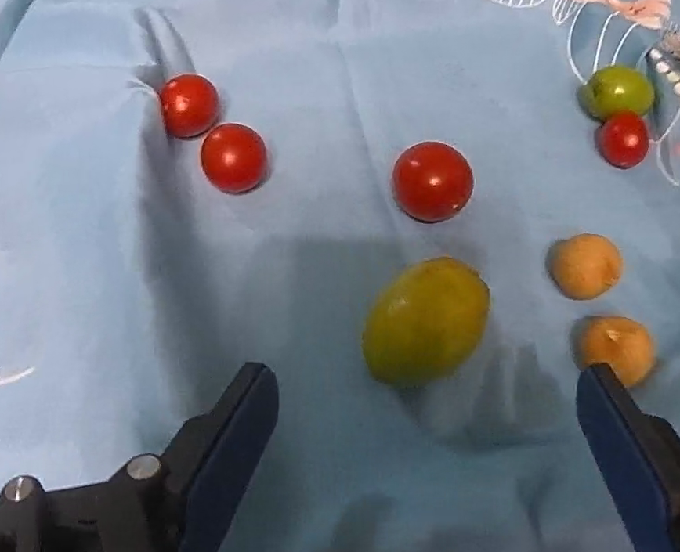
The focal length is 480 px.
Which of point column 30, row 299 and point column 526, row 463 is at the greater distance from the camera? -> Point column 30, row 299
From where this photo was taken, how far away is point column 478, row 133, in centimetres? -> Approx. 21.6 cm
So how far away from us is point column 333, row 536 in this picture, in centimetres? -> Approx. 11.8 cm
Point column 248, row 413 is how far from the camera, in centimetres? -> Approx. 9.9 cm
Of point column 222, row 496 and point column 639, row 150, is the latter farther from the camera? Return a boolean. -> True
